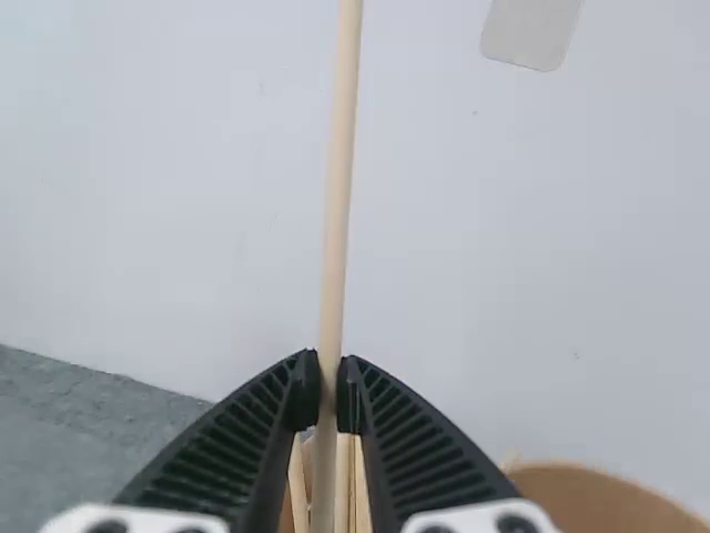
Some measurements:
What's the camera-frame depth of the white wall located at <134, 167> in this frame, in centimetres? About 43.1 centimetres.
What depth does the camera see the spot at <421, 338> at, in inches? About 16.7 inches.
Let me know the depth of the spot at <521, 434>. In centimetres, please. About 43.0 centimetres.
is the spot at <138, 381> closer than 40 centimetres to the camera No.
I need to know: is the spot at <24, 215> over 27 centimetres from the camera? Yes.
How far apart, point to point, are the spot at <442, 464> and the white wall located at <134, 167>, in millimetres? About 422 millimetres.
